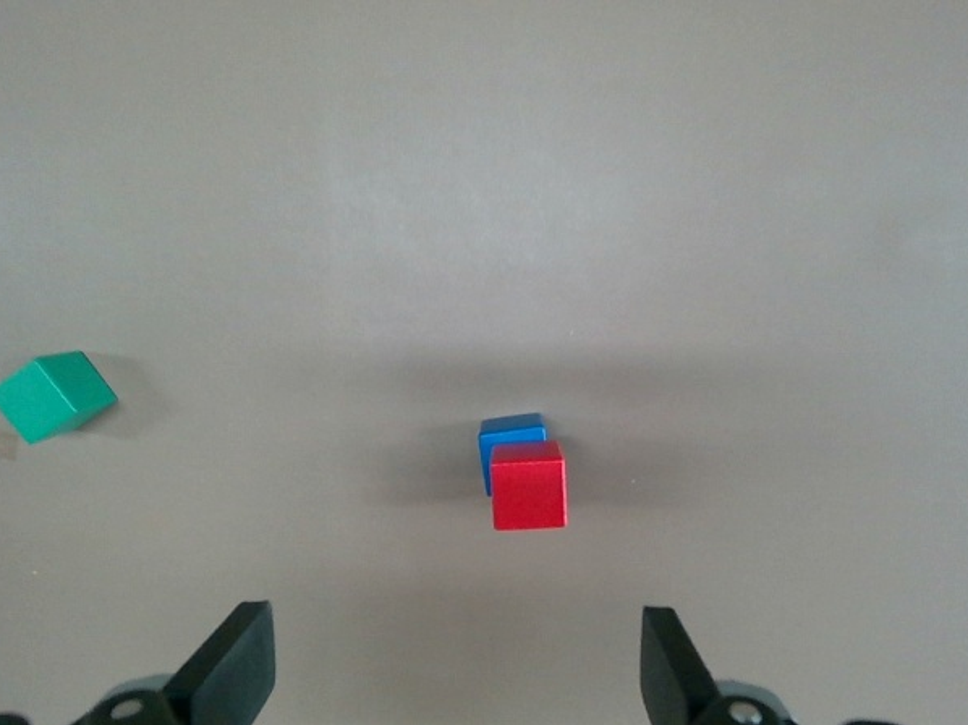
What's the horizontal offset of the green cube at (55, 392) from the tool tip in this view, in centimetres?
left 31.7 centimetres

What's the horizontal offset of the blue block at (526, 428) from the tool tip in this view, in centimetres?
right 3.0 centimetres

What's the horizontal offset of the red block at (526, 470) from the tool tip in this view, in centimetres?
right 2.8 centimetres

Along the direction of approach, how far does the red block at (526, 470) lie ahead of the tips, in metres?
about 0.248 metres

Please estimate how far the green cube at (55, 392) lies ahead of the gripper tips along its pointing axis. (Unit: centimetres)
about 30.2 centimetres

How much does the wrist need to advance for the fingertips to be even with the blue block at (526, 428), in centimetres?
about 30.4 centimetres

